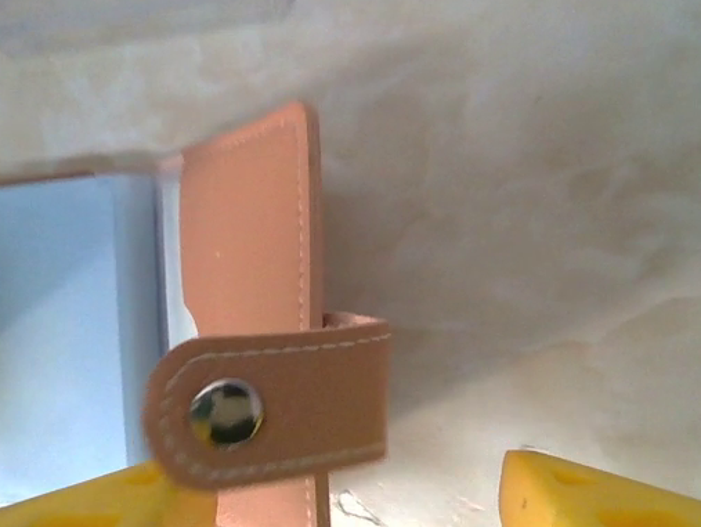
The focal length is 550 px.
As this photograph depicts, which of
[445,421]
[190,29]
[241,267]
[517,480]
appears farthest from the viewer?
[190,29]

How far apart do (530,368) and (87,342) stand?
0.121 m

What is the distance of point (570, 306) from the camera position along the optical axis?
126 mm

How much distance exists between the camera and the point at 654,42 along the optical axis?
0.120m

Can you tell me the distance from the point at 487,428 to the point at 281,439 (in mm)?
74

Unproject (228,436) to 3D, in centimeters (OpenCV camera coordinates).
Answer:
(-1.6, 2.3, 7.1)

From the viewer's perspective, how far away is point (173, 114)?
161mm

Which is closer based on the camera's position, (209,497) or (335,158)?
(209,497)

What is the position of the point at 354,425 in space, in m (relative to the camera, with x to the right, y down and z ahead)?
(0.001, 0.024, 0.080)

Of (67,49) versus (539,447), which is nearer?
(539,447)

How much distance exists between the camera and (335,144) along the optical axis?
145 millimetres

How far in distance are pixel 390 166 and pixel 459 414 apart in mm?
65

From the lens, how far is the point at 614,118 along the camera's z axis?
0.403ft

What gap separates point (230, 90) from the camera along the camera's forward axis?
0.155 meters

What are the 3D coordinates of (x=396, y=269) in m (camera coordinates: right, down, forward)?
(0.012, 0.001, 0.140)

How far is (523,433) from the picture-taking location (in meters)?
0.130

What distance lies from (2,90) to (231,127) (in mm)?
91

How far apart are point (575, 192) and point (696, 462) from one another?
66 mm

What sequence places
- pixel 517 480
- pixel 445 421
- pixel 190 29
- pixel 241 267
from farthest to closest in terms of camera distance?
pixel 190 29 > pixel 445 421 > pixel 241 267 > pixel 517 480

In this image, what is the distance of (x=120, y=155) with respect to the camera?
6.61 inches

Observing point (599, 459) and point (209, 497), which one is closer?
point (209, 497)

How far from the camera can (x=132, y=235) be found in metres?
0.150

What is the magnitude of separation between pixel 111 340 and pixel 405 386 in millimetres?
83
